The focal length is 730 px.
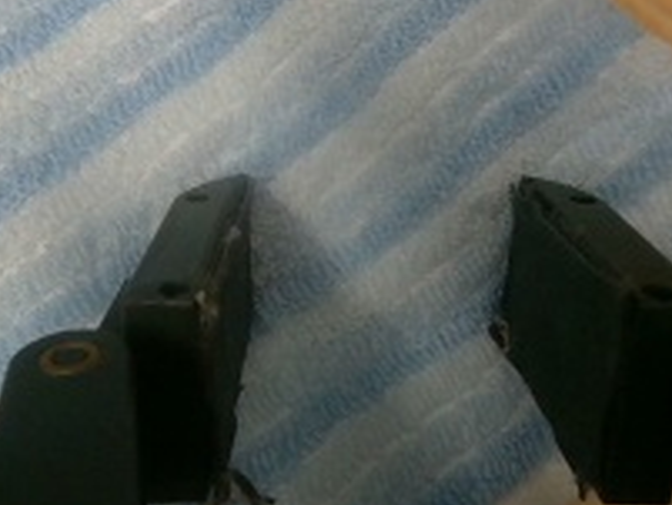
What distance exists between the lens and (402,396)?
0.315 feet

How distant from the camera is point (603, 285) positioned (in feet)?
0.245

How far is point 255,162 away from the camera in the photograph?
9.9 centimetres

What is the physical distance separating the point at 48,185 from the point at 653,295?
76 millimetres

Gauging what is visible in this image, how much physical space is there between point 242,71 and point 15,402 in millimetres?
56

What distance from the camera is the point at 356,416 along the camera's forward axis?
9.6cm

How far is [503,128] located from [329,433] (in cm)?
4.7

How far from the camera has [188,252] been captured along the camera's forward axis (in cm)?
8.1

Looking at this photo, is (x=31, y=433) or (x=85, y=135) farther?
(x=85, y=135)

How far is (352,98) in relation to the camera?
0.327 ft

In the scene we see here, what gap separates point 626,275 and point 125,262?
61mm

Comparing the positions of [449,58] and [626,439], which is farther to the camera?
[449,58]

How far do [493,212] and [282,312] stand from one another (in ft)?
0.103

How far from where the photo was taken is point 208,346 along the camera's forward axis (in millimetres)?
73

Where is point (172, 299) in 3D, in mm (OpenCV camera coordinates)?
(-16, 5, 72)

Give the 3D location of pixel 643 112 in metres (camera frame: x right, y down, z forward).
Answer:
(0.043, -0.020, 0.102)

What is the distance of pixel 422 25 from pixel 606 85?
0.089ft

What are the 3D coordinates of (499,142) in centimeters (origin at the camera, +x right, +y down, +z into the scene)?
(2.2, -1.5, 10.0)

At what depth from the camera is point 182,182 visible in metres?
0.099

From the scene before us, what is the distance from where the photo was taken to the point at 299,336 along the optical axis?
0.319 ft

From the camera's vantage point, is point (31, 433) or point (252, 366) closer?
point (31, 433)
